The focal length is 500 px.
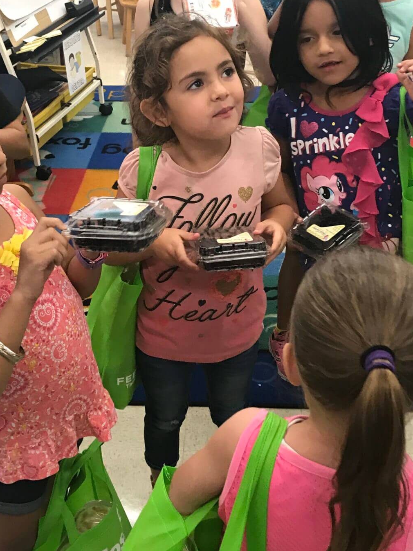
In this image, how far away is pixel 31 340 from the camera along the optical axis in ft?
3.08

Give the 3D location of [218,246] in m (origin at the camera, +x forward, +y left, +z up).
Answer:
(1.09, -0.03, 0.06)

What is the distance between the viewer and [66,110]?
359 cm

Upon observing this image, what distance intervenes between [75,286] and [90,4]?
3240 millimetres

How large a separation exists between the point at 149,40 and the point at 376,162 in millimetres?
678

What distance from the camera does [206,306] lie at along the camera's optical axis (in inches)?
48.6

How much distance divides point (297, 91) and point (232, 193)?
476 millimetres

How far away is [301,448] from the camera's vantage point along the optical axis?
71 centimetres

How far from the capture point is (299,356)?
2.17ft

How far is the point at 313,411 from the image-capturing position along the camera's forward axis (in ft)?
2.26

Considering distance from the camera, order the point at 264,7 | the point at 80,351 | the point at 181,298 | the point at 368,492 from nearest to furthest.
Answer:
the point at 368,492, the point at 80,351, the point at 181,298, the point at 264,7

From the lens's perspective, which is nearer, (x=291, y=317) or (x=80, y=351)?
(x=291, y=317)

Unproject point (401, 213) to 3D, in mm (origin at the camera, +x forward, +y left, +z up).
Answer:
(1405, -543, 173)

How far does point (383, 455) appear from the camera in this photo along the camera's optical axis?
593mm

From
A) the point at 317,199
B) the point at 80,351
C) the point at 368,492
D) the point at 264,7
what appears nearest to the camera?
the point at 368,492

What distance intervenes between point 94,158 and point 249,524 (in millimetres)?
3159

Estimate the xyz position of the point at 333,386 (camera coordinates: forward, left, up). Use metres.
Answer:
(0.62, -0.16, -0.14)

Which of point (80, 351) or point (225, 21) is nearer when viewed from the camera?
point (80, 351)

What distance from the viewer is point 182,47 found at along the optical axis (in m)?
1.10

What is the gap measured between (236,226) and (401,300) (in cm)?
64

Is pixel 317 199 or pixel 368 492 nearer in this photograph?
pixel 368 492

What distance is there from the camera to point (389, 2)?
154 cm

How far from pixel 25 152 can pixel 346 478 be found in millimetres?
1706
